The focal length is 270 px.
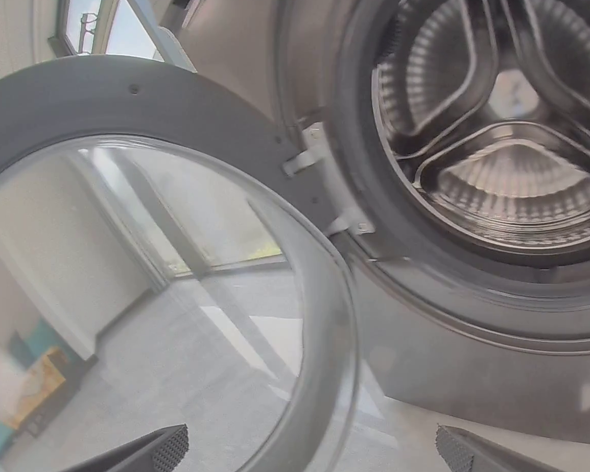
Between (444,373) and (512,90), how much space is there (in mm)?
452

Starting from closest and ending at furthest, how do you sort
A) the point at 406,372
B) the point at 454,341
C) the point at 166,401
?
the point at 454,341, the point at 406,372, the point at 166,401

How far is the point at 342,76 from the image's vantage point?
22.4 cm

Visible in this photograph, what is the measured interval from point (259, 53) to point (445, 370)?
0.46 metres

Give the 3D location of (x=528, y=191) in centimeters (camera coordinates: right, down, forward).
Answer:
(38.8, -9.5, 36.1)

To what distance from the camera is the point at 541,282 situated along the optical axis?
0.20 m

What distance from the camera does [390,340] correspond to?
36.3 cm

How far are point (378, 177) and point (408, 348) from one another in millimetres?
248

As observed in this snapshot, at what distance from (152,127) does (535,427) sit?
59.4 centimetres

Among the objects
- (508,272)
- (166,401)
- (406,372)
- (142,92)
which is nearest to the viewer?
(142,92)

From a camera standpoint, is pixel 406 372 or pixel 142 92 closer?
pixel 142 92

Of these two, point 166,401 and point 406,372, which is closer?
point 406,372

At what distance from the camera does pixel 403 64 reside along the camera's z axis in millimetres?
437

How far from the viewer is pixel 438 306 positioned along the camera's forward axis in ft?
0.93

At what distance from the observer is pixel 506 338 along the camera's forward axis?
231mm

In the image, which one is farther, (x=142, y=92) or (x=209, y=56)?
(x=209, y=56)

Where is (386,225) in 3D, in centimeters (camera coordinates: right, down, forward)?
(9.8, -1.3, 28.1)

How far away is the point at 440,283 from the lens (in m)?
0.27

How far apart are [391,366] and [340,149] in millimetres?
351

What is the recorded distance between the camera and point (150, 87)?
182 millimetres

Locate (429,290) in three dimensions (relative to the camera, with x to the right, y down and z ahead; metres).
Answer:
(0.157, 0.059, 0.284)

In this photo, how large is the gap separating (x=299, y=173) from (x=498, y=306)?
25.0 cm

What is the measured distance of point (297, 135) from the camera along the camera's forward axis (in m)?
0.29
